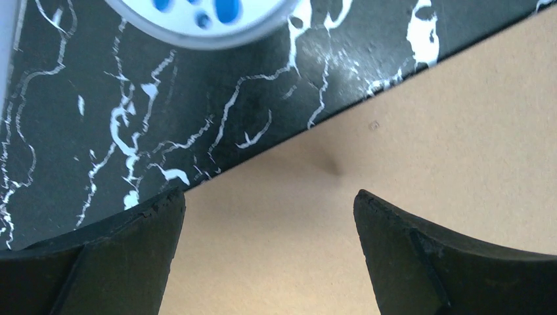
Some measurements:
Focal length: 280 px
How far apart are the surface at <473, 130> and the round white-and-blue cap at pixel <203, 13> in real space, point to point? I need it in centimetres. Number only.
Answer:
15.6
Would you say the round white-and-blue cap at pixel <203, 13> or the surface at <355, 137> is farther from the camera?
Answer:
surface at <355, 137>
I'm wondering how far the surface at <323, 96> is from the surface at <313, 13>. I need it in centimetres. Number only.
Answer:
4.0
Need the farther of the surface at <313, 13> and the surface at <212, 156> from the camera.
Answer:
surface at <212, 156>
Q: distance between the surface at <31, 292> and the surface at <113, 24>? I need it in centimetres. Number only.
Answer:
12.5
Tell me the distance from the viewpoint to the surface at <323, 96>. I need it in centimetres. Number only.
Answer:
15.0
